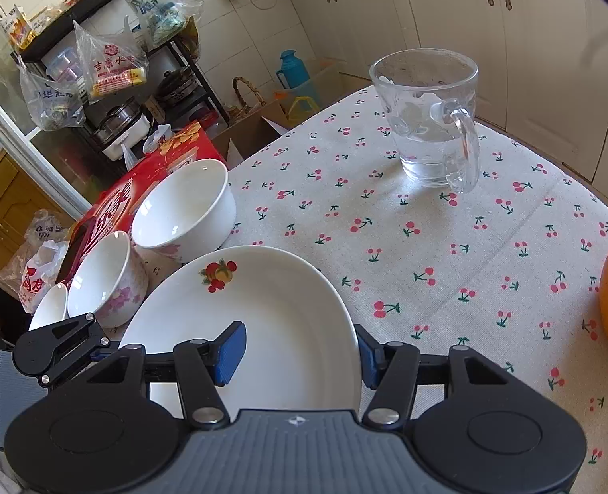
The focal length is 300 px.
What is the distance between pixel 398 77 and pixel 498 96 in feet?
2.900

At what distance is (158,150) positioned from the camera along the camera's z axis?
1.873ft

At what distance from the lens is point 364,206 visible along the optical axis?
0.243 m

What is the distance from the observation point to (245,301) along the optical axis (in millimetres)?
174

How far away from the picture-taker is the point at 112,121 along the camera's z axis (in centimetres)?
96.2

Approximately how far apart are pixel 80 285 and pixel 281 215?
243 millimetres

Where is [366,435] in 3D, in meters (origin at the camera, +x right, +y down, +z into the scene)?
(0.013, 0.037, 0.049)

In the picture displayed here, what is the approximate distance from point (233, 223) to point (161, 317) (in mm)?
122

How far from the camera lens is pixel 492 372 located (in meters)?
0.068

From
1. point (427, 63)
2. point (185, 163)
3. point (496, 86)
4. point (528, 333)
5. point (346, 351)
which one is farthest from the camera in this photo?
point (496, 86)

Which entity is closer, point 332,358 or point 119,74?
point 332,358

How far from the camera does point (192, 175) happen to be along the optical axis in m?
0.288

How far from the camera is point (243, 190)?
0.315 m

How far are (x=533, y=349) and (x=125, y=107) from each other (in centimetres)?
139.3

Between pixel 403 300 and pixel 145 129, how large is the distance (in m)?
1.264

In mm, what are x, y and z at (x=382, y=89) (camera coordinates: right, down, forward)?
(53, -107, 175)

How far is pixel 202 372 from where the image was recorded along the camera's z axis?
0.236 ft

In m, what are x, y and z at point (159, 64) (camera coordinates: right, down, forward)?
(-0.726, -0.944, 1.178)

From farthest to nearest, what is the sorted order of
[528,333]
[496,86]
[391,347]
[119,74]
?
[119,74]
[496,86]
[528,333]
[391,347]

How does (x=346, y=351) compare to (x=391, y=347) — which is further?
(x=346, y=351)

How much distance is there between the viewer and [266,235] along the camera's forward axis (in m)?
0.262

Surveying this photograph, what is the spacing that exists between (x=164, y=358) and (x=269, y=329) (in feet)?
0.268

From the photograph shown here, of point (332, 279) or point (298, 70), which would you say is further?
point (298, 70)
